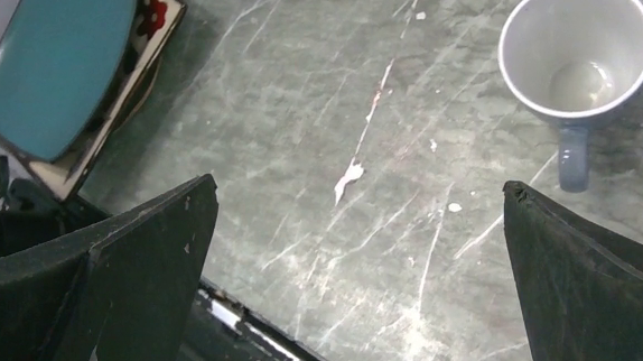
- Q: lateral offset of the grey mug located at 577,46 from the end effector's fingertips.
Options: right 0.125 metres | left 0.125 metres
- right 0.125 metres
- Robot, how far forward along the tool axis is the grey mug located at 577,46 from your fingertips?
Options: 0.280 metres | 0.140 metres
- 0.140 metres
